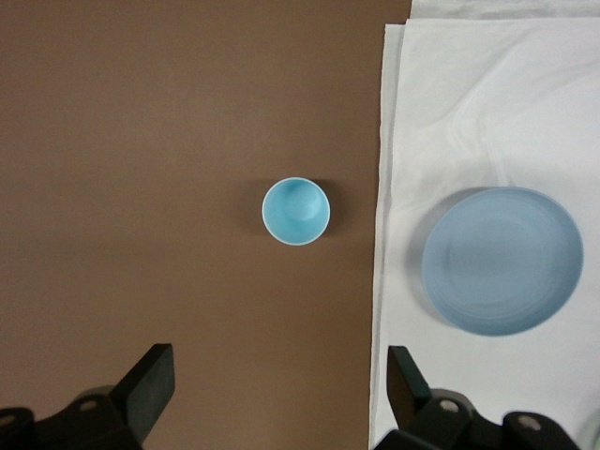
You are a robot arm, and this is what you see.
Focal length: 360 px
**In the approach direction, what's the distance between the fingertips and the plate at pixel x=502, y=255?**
30.6 cm

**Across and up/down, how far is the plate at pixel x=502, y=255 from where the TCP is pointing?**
right: 26.9 cm and up: 0.1 cm

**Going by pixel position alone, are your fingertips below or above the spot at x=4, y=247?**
below

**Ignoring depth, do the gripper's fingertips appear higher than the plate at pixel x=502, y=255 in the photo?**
no

